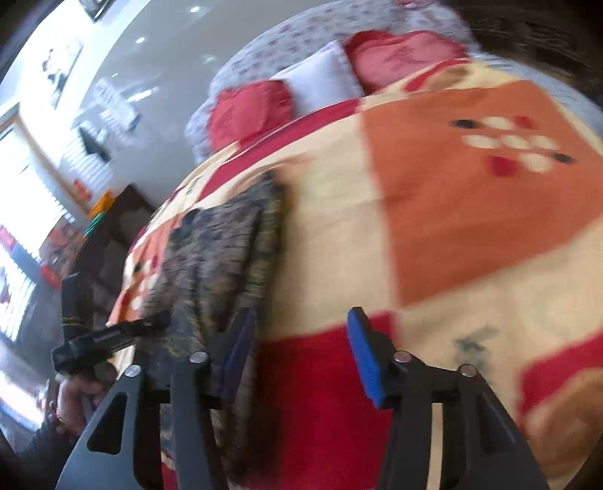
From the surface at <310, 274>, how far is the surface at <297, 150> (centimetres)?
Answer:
16.6
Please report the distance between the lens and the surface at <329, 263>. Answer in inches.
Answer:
6.9
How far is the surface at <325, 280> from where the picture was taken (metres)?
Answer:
0.170
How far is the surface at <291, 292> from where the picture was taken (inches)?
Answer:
7.0
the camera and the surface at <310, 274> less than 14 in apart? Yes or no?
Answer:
yes
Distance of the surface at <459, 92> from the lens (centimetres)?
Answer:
19.7
